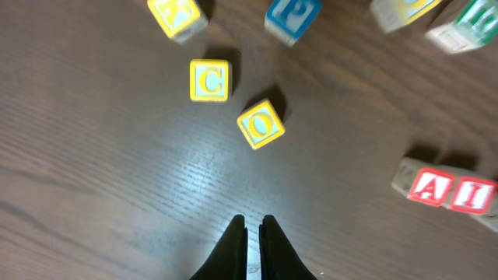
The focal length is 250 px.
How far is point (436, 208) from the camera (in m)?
0.243
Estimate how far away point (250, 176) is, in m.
0.242
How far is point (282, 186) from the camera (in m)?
0.243
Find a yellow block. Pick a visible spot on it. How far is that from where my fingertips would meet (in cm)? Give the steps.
Where the fingertips would meet: at (248, 229), depth ≈ 9.5 cm
Yellow block: at (210, 71), depth ≈ 19.2 cm
Ahead = object depth - fingertip depth = 19.2 - 9.5 = 9.7 cm
Right of the fingertips ≈ -3.0 cm
Down from the fingertips ≈ -8.6 cm
Straight-line distance = sqrt(ahead^2 + right^2 + down^2) = sqrt(9.7^2 + (-3.0)^2 + (-8.6)^2) = 13.3 cm
